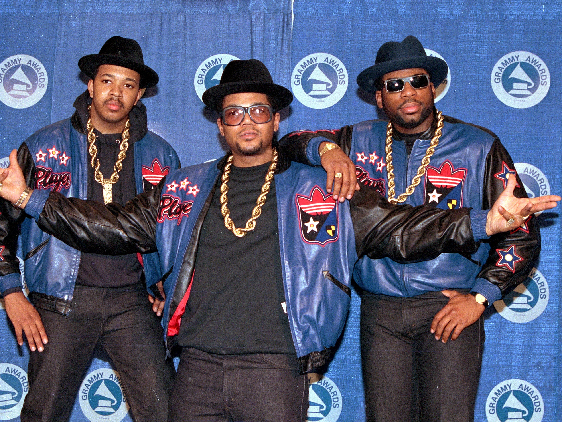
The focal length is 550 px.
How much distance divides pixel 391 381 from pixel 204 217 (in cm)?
125

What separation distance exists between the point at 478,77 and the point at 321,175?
72.5 inches

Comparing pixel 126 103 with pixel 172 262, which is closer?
pixel 172 262

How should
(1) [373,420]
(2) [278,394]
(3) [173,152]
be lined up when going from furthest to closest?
1. (3) [173,152]
2. (1) [373,420]
3. (2) [278,394]

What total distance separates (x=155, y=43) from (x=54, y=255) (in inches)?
71.6

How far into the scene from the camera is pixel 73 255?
307 cm

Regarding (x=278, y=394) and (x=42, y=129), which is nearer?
(x=278, y=394)

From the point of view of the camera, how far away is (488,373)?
12.8 ft

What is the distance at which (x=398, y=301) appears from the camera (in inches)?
114

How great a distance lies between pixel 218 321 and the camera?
8.18 feet

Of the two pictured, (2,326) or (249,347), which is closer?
(249,347)

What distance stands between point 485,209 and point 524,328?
4.53 feet

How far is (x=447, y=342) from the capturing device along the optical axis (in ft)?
9.00

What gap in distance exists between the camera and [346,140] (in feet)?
10.8

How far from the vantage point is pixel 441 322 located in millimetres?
2729

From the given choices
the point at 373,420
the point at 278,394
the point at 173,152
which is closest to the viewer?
the point at 278,394

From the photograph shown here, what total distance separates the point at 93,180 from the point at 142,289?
0.70 m

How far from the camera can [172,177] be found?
2.98 metres

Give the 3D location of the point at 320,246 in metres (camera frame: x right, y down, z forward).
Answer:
(0.18, 0.17, 2.61)

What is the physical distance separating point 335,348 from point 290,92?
1.79 m

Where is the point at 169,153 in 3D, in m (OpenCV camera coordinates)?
(-0.72, -0.37, 3.55)

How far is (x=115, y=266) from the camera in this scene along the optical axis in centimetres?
313

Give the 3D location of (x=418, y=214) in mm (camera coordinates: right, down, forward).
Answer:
(652, 16, 2648)
